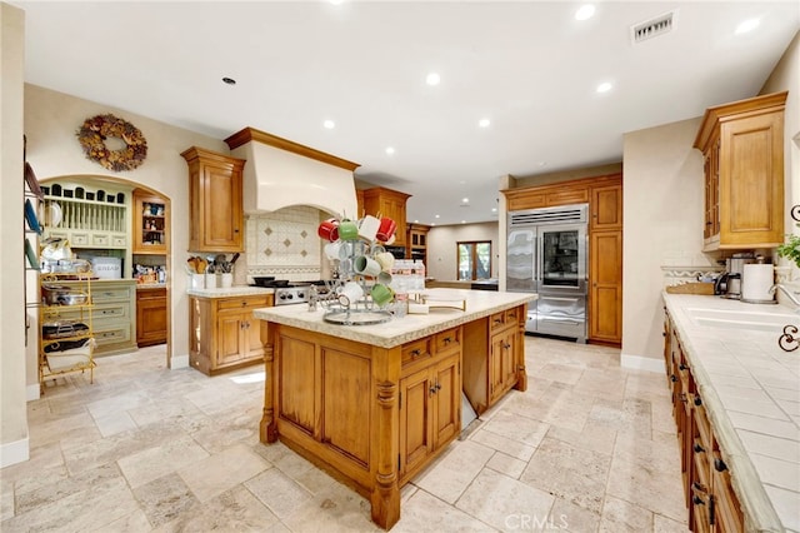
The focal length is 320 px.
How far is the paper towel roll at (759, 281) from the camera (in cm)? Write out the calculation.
Edge pixels: (757, 263), (757, 303)
Physical size: about 31.0 cm
Apparent size = 303 - 263 = 40 px
Depth = focal length * physical size / apparent size = 320 * 31.0 / 40 = 248.0 cm
